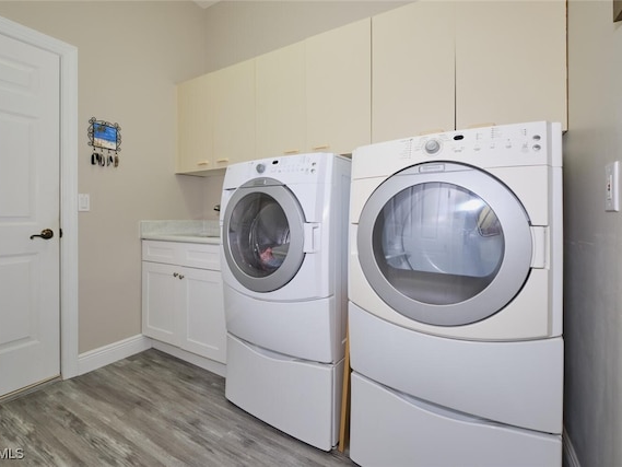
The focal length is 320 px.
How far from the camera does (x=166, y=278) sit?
2.18 m

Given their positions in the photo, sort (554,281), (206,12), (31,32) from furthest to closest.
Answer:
1. (206,12)
2. (31,32)
3. (554,281)

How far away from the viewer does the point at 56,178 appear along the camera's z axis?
1863 millimetres

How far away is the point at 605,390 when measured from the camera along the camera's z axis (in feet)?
3.18

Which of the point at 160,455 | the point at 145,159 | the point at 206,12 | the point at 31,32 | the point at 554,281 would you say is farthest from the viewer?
the point at 206,12

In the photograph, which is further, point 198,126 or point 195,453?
point 198,126

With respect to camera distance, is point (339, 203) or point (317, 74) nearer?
point (339, 203)

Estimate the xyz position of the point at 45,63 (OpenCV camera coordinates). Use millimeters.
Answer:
(-1549, -987, 1788)

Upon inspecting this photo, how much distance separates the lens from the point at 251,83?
216 centimetres

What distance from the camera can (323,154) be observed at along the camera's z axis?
1.34 m

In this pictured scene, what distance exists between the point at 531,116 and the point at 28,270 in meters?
2.69

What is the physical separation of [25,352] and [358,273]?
6.47 feet

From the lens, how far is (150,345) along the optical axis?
7.78ft

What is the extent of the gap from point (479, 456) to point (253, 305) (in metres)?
0.99

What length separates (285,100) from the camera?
6.62ft

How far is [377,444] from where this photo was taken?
1195 mm

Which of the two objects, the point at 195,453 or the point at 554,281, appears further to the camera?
the point at 195,453

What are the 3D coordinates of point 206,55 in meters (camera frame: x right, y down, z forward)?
(-0.94, -1.58, 2.79)

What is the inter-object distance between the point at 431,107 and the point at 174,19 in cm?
222

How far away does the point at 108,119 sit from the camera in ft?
6.92

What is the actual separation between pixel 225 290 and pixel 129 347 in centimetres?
120

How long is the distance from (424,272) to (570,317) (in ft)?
2.38

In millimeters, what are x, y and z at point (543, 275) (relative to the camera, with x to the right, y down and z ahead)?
(657, 118, 926)
